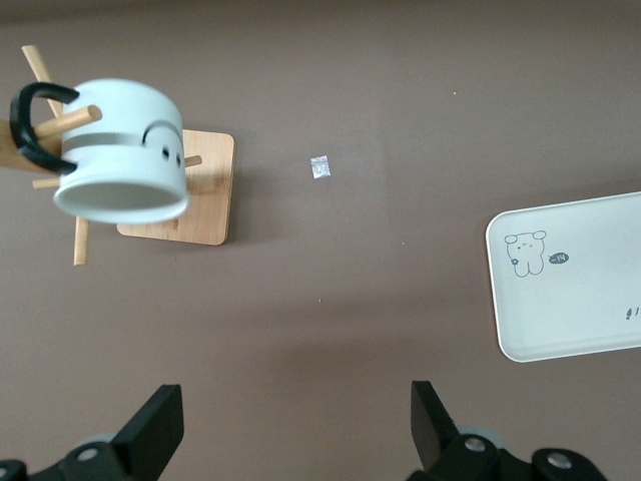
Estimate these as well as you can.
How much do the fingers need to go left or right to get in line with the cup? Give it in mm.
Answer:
120mm left, approximately.
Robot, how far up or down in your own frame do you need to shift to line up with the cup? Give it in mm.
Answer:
105mm up in the tool frame.
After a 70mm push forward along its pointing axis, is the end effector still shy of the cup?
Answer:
Yes
